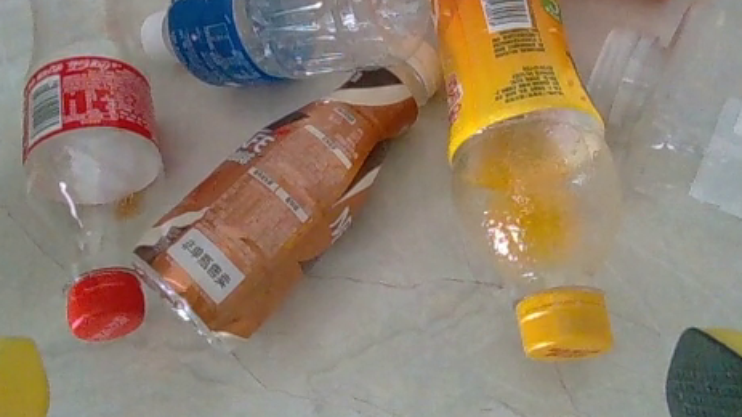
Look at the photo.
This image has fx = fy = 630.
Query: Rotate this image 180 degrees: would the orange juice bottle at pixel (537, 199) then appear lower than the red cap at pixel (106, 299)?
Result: yes
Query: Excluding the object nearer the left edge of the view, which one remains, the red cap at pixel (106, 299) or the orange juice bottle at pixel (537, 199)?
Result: the orange juice bottle
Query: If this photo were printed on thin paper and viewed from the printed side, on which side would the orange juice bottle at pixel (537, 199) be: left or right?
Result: right
